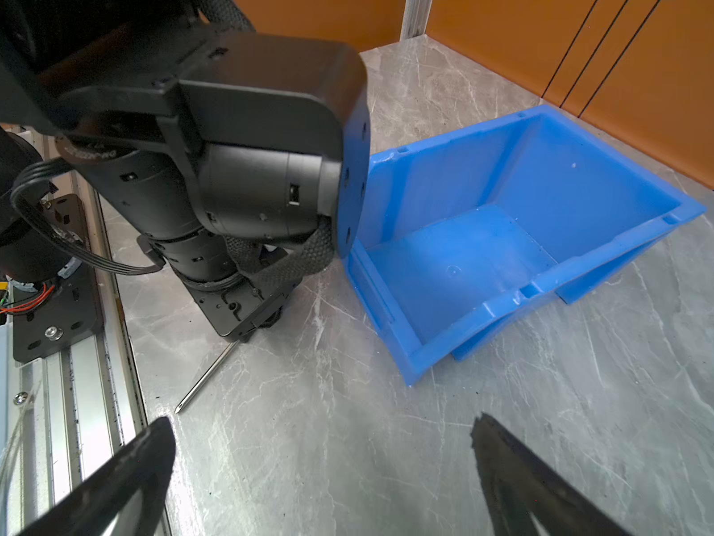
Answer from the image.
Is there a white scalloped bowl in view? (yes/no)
No.

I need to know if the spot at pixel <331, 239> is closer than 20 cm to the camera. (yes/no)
Yes.

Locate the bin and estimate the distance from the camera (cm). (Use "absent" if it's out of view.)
<438, 186>, 32.0 cm

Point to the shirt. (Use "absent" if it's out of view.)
absent

